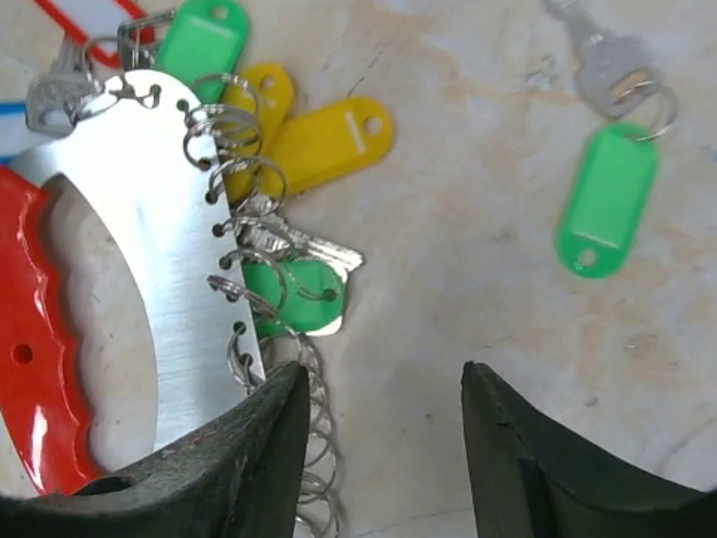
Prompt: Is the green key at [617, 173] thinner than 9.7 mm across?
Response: no

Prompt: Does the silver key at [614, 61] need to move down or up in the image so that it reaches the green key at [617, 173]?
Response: down

